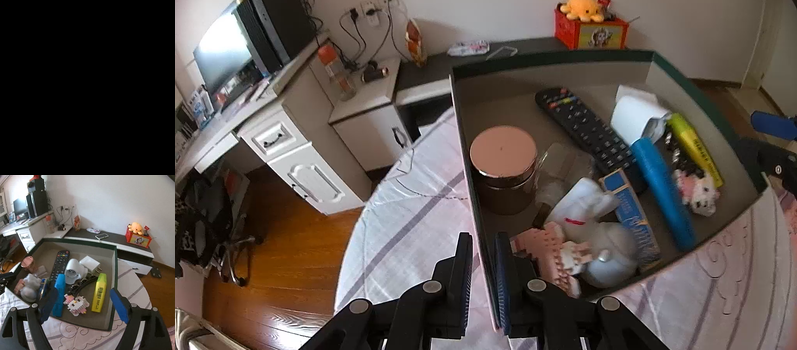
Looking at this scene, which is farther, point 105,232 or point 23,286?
point 105,232

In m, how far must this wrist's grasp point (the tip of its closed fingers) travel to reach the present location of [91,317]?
0.083

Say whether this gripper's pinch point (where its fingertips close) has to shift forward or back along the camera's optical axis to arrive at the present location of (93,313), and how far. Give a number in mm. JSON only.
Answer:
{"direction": "forward", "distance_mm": 33}

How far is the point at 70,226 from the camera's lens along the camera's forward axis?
1155 millimetres

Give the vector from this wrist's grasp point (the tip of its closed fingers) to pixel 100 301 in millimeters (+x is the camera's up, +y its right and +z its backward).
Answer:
(-43, 34, -43)

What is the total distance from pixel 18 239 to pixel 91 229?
2009 mm

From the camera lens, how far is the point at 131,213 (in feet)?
2.756

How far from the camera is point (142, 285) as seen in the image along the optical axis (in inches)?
8.29

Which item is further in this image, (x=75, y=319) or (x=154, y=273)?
(x=154, y=273)

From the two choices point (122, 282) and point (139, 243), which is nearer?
point (122, 282)

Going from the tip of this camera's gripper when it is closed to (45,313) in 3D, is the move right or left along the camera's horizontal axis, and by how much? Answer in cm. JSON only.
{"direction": "left", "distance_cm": 3.5}

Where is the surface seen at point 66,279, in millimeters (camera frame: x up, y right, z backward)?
(-46, -55, -210)

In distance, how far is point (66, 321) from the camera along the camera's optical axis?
0.111 meters

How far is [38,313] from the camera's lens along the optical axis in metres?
0.056

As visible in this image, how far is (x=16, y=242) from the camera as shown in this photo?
160.7 cm

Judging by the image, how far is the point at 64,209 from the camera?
98.9 cm

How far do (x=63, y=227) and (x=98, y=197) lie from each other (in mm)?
659

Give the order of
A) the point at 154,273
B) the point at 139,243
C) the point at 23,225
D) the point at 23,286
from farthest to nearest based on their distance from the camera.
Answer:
1. the point at 154,273
2. the point at 139,243
3. the point at 23,225
4. the point at 23,286

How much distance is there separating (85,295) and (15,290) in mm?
189

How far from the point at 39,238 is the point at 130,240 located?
1.156 m

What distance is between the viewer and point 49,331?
12.5 cm

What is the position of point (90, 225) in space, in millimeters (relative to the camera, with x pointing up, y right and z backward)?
(532, 42, -1123)

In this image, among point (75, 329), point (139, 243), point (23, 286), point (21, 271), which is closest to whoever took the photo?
point (75, 329)

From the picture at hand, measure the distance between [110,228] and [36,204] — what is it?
3.433ft

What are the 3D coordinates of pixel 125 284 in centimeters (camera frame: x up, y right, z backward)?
(-6.1, 10.9, -21.3)

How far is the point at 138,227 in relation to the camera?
2.542 feet

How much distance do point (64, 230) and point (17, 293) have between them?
104.3 centimetres
